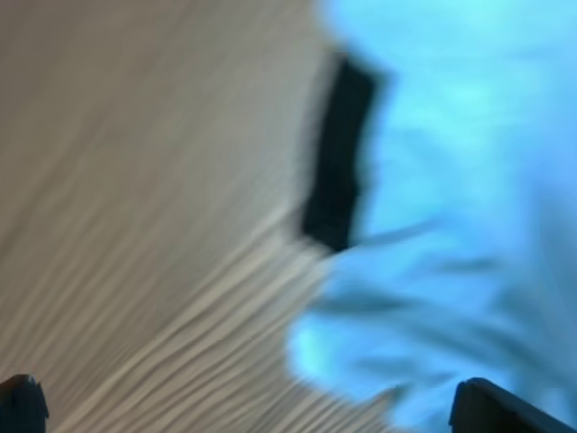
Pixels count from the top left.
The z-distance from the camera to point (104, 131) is 275 millimeters.
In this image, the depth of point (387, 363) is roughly 232 millimeters.
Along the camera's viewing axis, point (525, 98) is 210 millimeters out.
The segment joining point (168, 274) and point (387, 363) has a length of 124 millimeters.
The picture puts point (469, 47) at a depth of 215 millimeters.
